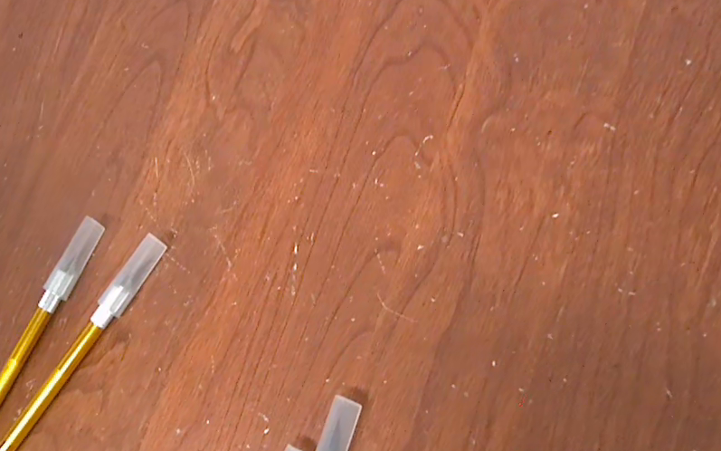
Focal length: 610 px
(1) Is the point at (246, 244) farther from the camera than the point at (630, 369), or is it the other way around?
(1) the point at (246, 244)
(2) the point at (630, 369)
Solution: 1
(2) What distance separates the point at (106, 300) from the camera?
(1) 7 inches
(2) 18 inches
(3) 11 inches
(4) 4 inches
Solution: 3
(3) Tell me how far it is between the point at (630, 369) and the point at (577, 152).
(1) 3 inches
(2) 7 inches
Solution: 1
